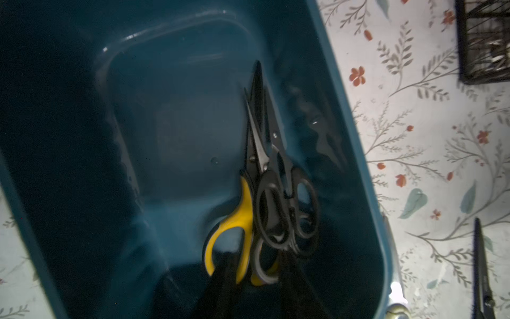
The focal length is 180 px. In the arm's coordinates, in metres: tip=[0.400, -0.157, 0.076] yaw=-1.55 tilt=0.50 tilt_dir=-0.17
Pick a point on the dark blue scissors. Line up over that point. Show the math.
Dark blue scissors: at (287, 226)
Where the gripper would land: (249, 230)
Error right in the picture ~ 0.028 m
Error up in the picture ~ 0.004 m
Picture right, in the arm's axes = (cos(yaw), sin(yaw)) = (cos(-1.55), sin(-1.55)) = (0.021, -1.000)
Picture up, in the arm's axes = (-sin(yaw), cos(yaw)) = (1.000, 0.021)
Move = error right * picture right + error up * picture up = 0.028 * (0.021, -1.000) + 0.004 * (1.000, 0.021) = (0.005, -0.028) m
New position = tip + move = (0.400, -0.157) + (0.005, -0.028) = (0.405, -0.185) m
Distance to move = sqrt(0.005**2 + (-0.028)**2) = 0.028 m
Lined up to begin with (within 0.02 m)? 0.028 >= 0.02, so no
